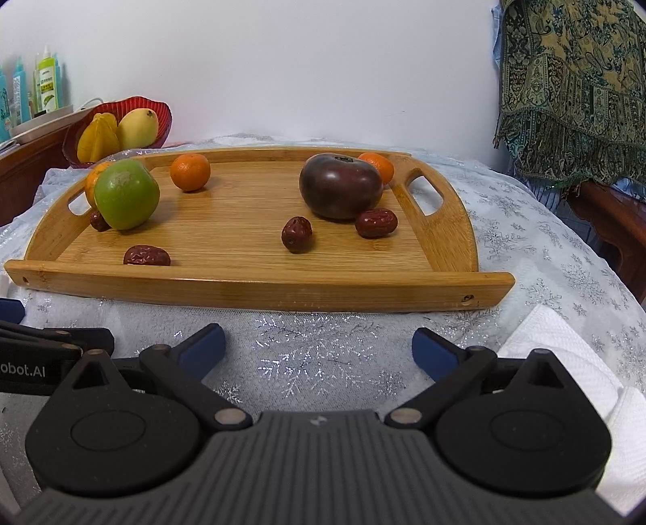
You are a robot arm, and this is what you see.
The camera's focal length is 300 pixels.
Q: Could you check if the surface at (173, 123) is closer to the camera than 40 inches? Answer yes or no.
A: yes
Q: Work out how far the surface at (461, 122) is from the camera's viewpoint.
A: 23.6 inches
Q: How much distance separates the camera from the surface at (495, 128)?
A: 23.4 inches
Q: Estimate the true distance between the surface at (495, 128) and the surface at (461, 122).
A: 3.8 inches
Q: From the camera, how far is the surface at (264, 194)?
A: 10.8 inches
